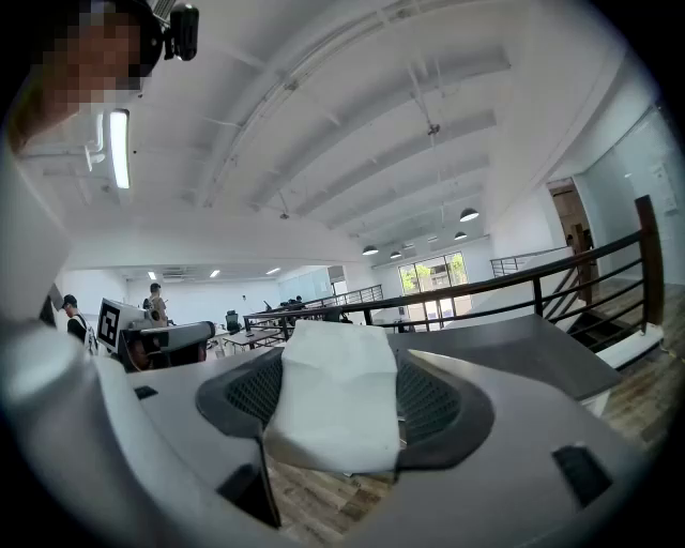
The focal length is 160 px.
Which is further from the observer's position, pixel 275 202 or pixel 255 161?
pixel 275 202

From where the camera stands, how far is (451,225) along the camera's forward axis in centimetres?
649.9

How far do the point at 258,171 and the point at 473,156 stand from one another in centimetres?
528.9

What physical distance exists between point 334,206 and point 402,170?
2.335 m

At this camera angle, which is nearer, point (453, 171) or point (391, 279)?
point (453, 171)

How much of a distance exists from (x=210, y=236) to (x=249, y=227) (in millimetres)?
1034

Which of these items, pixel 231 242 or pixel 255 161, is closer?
pixel 255 161

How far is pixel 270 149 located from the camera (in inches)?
93.12

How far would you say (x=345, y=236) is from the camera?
6699mm

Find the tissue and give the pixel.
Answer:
[332, 391]

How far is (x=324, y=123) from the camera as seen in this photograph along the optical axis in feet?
6.985

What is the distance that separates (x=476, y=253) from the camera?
20.031 feet

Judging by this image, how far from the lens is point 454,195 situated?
4794 mm

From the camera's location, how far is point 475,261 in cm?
614.9

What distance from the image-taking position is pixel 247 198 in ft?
11.482

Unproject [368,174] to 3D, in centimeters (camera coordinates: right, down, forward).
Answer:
(66.1, -236.6, 359.5)

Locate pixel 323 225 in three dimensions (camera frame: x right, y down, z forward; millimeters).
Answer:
(-667, -1742, 5916)

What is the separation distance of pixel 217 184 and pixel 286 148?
4.820ft
